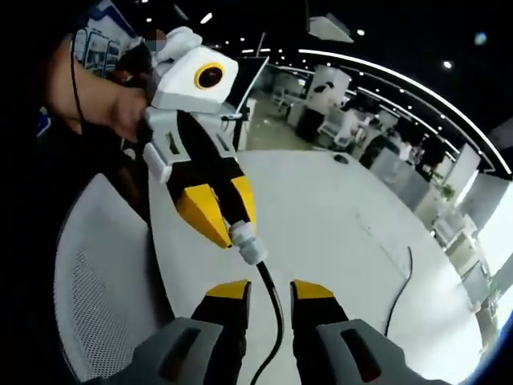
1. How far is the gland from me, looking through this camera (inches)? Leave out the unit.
4.8
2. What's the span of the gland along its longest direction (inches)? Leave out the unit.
1.3
